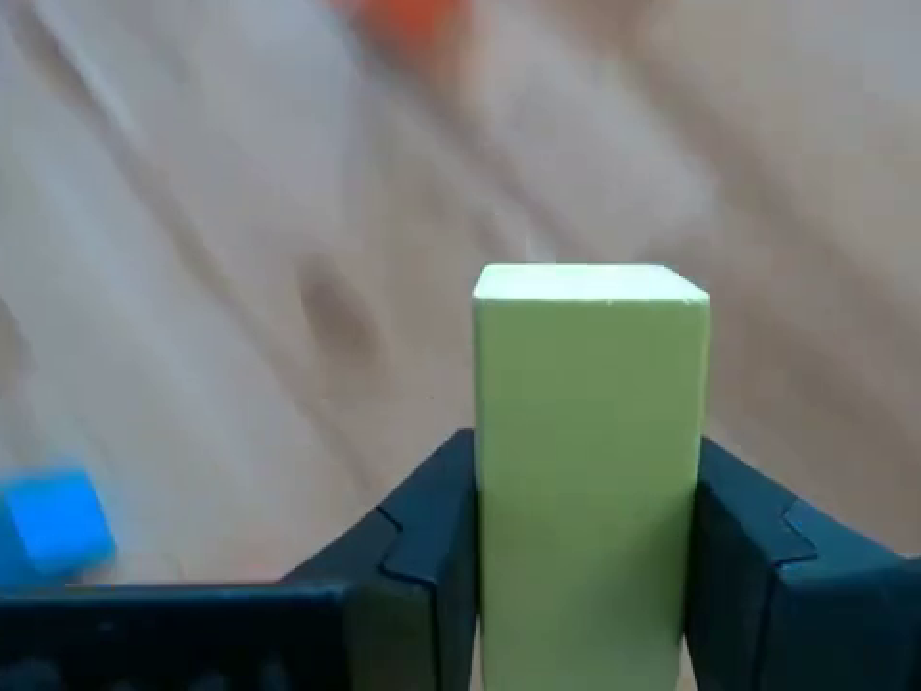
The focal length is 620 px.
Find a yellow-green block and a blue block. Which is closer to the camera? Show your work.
Yellow-green block: pixel (591, 333), depth ≈ 7.4 cm
Blue block: pixel (37, 538), depth ≈ 21.6 cm
Comparison: 7.4 < 21.6
Answer: yellow-green block
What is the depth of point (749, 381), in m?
0.162
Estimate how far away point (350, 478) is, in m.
0.202
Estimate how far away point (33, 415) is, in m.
0.255
